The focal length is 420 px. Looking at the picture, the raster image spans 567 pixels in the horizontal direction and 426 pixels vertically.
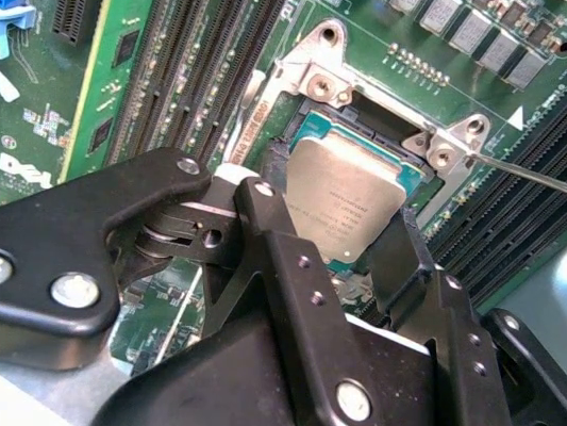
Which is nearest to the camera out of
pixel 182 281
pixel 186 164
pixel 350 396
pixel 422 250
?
pixel 350 396

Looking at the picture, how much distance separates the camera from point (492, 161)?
0.411 feet

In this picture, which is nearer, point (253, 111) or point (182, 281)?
point (253, 111)

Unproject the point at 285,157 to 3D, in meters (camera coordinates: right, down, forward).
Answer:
(0.001, -0.018, 0.134)

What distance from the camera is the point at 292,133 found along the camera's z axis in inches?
5.50

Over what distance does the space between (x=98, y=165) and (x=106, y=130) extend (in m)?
0.02

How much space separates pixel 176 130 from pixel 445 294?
0.323ft

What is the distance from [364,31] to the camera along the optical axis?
4.82 inches

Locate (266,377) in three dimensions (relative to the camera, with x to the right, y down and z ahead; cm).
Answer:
(-0.3, 2.5, 6.5)

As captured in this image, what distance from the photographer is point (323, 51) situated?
0.411 feet

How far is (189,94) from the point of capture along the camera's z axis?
135 millimetres

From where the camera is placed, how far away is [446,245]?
15.9 cm

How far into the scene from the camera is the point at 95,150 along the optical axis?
13.5 cm

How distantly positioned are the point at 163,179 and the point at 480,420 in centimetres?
7.9

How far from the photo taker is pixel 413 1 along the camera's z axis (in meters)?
0.11

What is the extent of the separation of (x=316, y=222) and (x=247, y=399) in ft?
0.31

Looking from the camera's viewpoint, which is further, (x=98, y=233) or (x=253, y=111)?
(x=253, y=111)

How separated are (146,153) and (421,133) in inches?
3.35

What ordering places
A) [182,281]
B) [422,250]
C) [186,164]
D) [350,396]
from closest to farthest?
1. [350,396]
2. [186,164]
3. [422,250]
4. [182,281]

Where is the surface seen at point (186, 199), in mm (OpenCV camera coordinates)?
(-23, -3, 102)

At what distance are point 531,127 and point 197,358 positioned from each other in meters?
0.13

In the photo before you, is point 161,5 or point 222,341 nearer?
point 222,341

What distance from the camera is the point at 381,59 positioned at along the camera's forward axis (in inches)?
4.96
